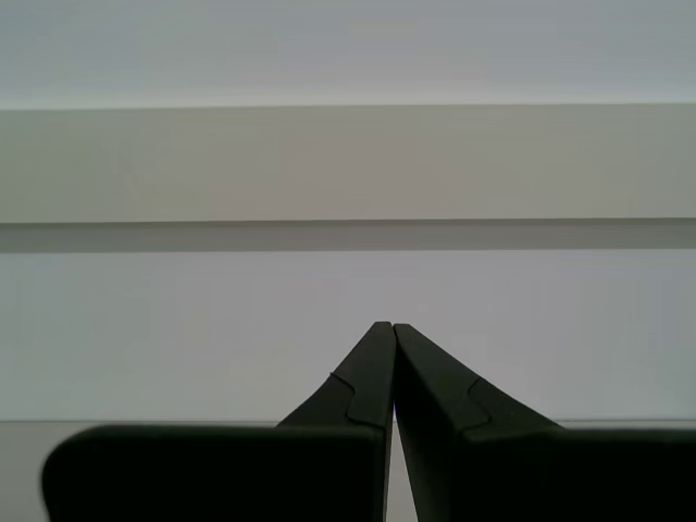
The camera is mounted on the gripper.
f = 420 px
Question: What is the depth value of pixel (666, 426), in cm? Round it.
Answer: Roughly 52 centimeters from the viewpoint.

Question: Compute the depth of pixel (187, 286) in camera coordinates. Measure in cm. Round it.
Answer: Approximately 48 centimeters.

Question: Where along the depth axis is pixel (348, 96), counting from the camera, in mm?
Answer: I'd estimate 396 millimeters.

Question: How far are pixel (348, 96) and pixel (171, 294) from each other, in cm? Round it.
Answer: ~30 centimeters

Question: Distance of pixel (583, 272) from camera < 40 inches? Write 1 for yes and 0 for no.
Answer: 1

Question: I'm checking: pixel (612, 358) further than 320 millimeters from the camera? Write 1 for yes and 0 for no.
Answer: 1

